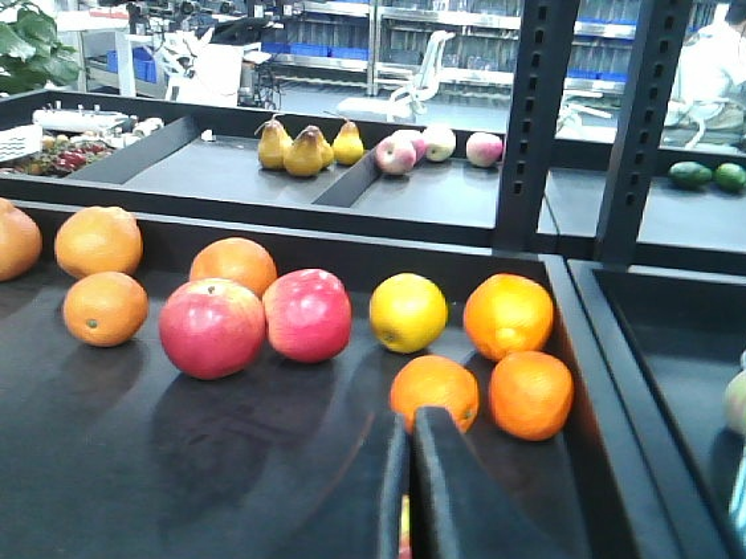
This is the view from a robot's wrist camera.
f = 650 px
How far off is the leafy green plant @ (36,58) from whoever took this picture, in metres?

2.349 metres

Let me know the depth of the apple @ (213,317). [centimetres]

59.4 centimetres

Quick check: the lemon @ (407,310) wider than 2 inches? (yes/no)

yes

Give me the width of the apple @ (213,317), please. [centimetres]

9.3 centimetres

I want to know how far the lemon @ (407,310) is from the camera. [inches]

26.4 inches

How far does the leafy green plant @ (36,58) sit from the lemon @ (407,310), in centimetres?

229.9 centimetres

